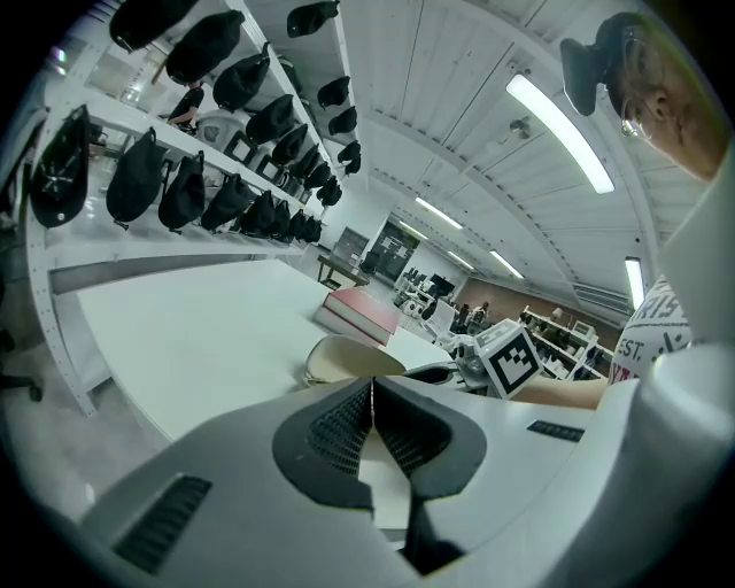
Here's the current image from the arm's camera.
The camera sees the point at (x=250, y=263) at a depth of 445 millimeters.
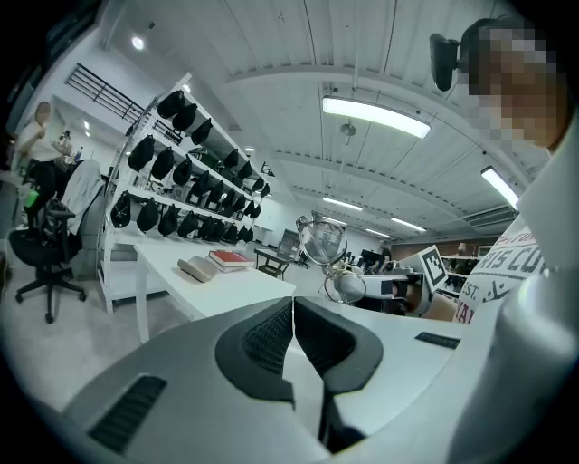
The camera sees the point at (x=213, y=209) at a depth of 1592 millimeters.
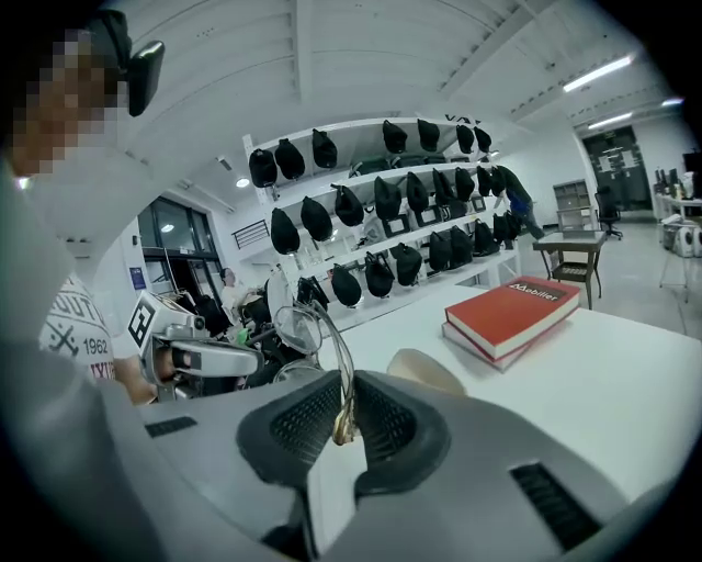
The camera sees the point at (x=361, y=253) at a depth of 929 millimeters.
